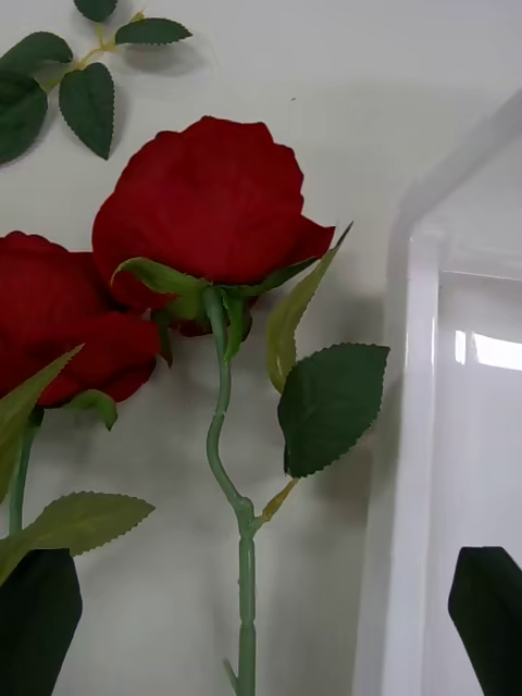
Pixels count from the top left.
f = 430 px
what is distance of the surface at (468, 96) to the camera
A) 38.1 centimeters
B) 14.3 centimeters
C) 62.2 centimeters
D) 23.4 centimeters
D
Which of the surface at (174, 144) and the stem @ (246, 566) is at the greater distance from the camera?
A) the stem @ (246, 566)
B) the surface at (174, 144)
A
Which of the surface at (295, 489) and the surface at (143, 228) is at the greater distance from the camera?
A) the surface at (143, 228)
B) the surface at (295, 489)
B
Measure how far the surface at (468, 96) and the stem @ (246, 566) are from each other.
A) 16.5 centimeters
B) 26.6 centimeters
B
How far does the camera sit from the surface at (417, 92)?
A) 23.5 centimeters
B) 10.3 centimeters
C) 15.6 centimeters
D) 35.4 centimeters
A
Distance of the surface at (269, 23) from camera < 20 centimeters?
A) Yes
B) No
B
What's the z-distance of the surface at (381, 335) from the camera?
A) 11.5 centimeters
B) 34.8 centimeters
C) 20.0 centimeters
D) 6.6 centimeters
C
